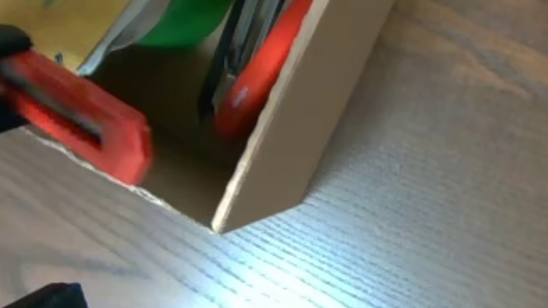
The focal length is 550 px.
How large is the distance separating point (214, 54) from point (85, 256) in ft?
0.515

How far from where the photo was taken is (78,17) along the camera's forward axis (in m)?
0.242

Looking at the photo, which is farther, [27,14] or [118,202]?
[118,202]

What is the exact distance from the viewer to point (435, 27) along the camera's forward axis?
0.282 meters

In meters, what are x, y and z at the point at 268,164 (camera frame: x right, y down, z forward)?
(-0.001, 0.004, 0.230)

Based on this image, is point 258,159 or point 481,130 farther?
point 481,130

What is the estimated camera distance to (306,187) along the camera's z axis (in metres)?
0.307

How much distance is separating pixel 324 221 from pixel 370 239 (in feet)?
0.090

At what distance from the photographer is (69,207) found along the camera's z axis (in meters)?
0.369

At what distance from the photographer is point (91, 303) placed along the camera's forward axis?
14.38 inches

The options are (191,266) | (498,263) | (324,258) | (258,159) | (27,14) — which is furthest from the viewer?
(191,266)

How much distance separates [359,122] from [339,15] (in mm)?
91

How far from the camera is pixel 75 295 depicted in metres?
0.099

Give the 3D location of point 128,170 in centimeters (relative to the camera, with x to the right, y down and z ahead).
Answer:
(-4.6, 0.5, 18.4)

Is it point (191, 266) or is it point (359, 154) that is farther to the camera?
point (191, 266)

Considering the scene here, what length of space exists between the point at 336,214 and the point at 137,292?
5.36 inches

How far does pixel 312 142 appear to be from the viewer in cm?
27.8

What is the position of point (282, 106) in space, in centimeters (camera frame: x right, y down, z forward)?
(0.4, -1.8, 21.2)

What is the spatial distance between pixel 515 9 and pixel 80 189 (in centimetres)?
28.3

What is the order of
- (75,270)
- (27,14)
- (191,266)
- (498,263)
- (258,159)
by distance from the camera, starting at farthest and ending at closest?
(75,270) → (191,266) → (498,263) → (27,14) → (258,159)

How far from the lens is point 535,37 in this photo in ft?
0.866

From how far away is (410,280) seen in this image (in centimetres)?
29.2

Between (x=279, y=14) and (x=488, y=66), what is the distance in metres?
0.117
